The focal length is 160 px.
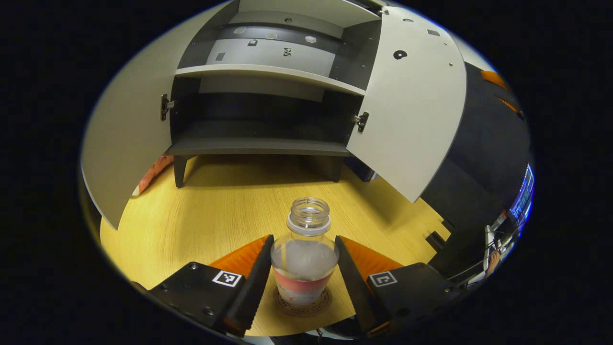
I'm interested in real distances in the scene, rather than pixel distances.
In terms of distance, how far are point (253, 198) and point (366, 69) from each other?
489 millimetres

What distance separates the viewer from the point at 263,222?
0.866 ft

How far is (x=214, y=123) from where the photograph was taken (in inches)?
14.23

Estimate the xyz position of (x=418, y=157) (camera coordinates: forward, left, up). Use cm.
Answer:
(20.4, -18.6, 3.4)

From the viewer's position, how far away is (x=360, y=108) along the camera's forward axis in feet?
1.123

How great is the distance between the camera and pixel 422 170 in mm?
198

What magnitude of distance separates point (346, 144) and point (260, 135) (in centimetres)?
22.6

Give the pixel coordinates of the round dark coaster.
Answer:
(287, 308)

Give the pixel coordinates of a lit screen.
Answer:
(519, 203)

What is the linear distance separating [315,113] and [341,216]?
16.93 inches

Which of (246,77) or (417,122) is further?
(246,77)

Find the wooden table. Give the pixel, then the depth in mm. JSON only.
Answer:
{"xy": [215, 206], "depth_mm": 265}

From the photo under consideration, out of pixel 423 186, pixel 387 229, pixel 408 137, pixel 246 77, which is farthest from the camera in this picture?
pixel 246 77

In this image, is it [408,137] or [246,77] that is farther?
[246,77]

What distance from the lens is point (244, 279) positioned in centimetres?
6.7

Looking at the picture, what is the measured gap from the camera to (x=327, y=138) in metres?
0.417

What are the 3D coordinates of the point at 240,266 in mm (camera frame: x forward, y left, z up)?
(83, 47, -73)

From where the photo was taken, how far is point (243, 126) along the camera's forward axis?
1.237 ft

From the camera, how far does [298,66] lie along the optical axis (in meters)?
0.437

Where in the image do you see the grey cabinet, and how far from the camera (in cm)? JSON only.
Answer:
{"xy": [258, 146], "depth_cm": 28.1}

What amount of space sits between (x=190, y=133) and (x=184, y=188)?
0.150m
